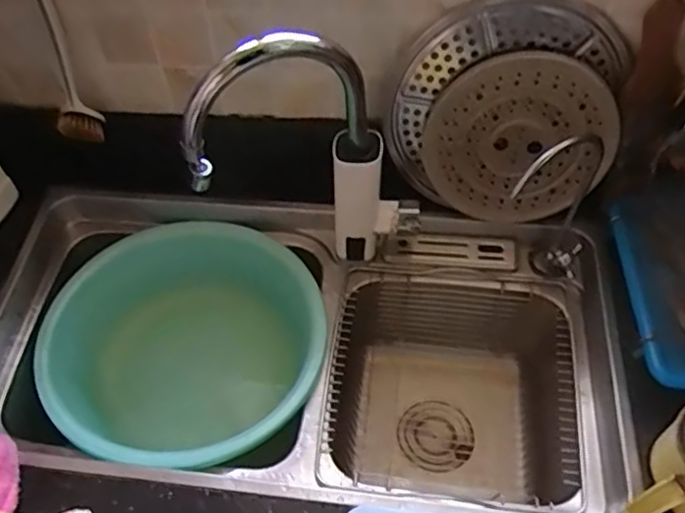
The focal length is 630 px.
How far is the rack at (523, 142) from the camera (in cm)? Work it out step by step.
Edges: (421, 138), (620, 138)
Real span ≈ 24.9 cm
Span in the image = 620 - 421 = 199 px
Depth = focal length · real span / span in the image = 630 · 24.9 / 199 = 78.8 cm
